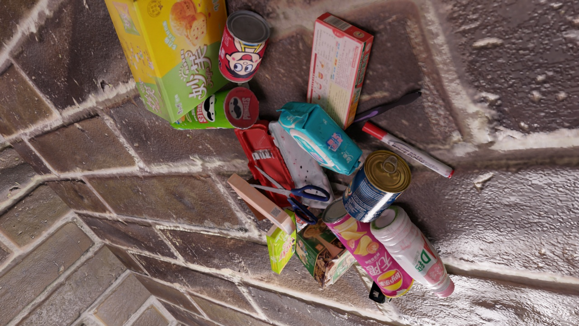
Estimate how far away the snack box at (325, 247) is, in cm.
86.2
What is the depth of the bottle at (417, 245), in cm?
73.2
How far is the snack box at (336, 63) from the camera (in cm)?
58.7
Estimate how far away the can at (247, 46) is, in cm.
63.6
